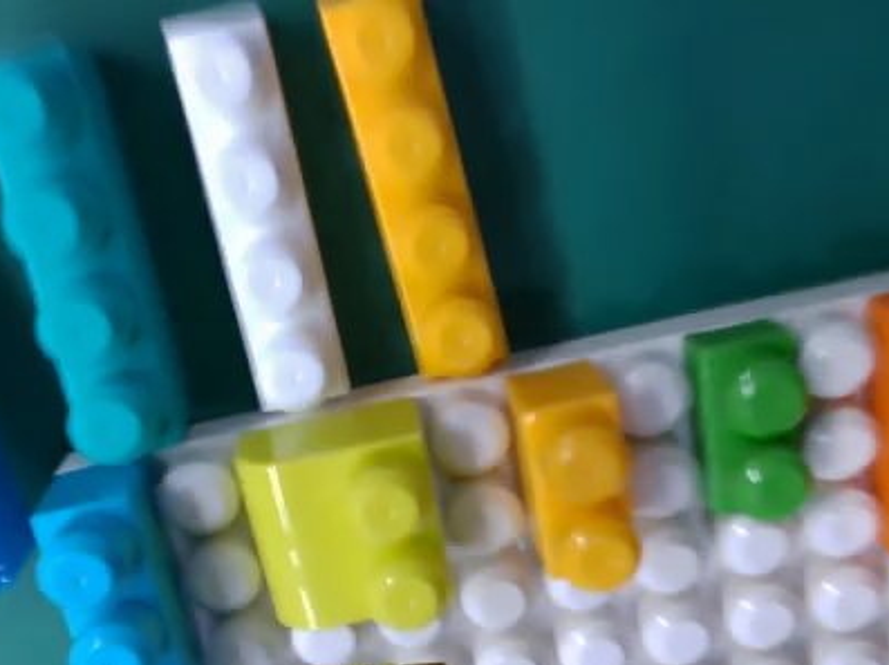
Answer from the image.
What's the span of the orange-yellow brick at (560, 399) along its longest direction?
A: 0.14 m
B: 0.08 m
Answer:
B
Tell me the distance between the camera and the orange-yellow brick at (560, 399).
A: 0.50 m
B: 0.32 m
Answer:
B
